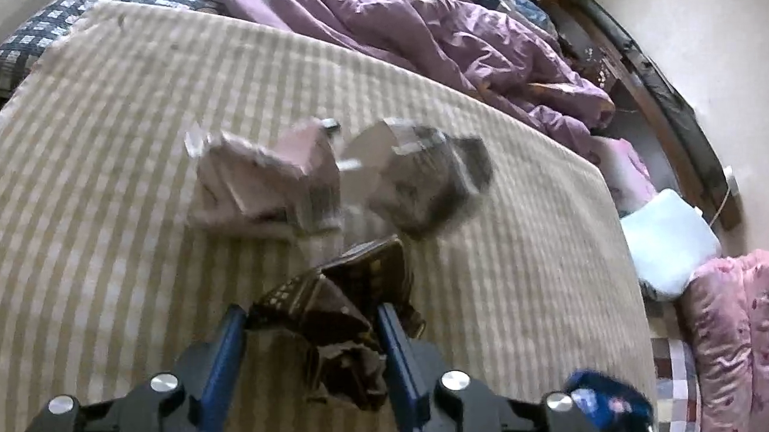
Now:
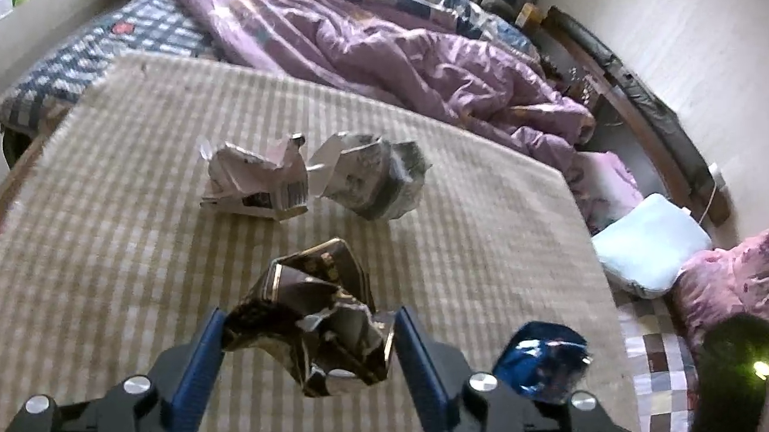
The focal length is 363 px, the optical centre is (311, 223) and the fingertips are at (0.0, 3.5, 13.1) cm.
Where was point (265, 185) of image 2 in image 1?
[280, 196]
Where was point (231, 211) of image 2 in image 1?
[231, 235]
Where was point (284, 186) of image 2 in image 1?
[307, 193]
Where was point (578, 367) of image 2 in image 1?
[635, 430]
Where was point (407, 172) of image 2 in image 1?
[471, 180]
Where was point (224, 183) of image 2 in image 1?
[221, 195]
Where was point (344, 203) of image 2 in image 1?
[387, 218]
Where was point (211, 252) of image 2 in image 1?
[202, 291]
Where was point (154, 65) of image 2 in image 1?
[134, 18]
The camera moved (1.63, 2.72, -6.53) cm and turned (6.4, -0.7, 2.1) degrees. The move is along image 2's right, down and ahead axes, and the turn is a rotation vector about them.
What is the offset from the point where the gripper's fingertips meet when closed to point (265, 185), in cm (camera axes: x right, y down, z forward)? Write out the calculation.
In image 1: (280, 196)
Lens distortion: small
With the camera's turn undone = (280, 196) rotated by (-6.4, 0.7, -2.1) degrees = (284, 238)
Parallax in y = 238 - 185 = 53 px
Pixels from centre = 238 - 223 = 15 px
Depth = (focal length * move down - pixels from centre * move ahead) / parallax = (363 * 2.72 - 15 * (-6.53)) / 53 = (987.36 - (-97.95)) / 53 = 1085.31 / 53 = 20.5 cm
Right of the camera = (x - centre x) * depth / focal length = (265 - 311) * 20.5 / 363 = -2.6 cm
Down from the camera = (y - centre y) * depth / focal length = (185 - 223) * 20.5 / 363 = -2.1 cm
Offset = (right, down, depth) - fingertips = (-2.6, -2.1, 20.5) - (0.0, 3.5, 13.1) = (-2.6, -5.6, 7.4) cm
Between the fingers? no
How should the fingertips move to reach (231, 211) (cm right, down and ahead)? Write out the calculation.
In image 1: (231, 235)
Lens distortion: small
With the camera's turn undone = (231, 235) rotated by (-6.4, 0.7, -2.1) degrees = (236, 279)
Parallax in y = 279 - 211 = 68 px
Pixels from centre = 279 - 223 = 56 px
Depth = (focal length * move down - pixels from centre * move ahead) / parallax = (363 * 2.72 - 56 * (-6.53)) / 68 = (987.36 - (-365.68)) / 68 = 1353.04 / 68 = 19.9 cm
Right of the camera = (x - centre x) * depth / focal length = (231 - 311) * 19.9 / 363 = -4.4 cm
Down from the camera = (y - centre y) * depth / focal length = (211 - 223) * 19.9 / 363 = -0.7 cm
Offset = (right, down, depth) - fingertips = (-4.4, -0.7, 19.9) - (0.0, 3.5, 13.1) = (-4.4, -4.2, 6.8) cm
Between the fingers? no
